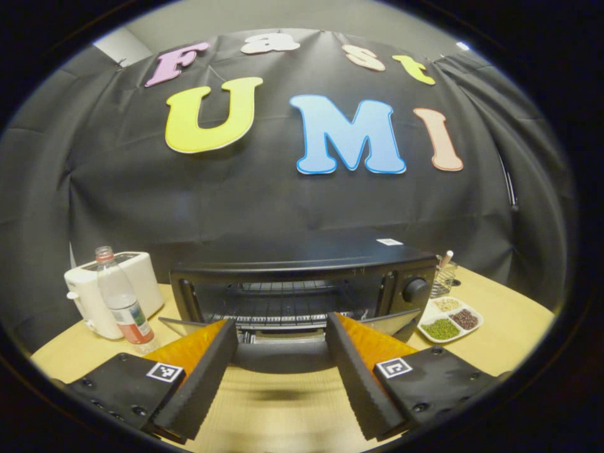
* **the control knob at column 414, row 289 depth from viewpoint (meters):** 0.215
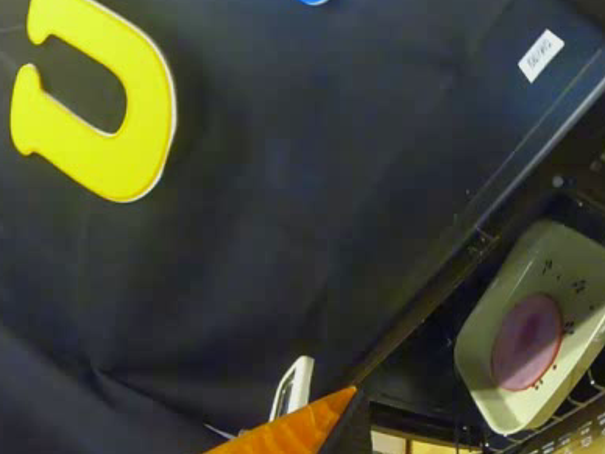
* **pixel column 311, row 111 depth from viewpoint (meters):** 0.589
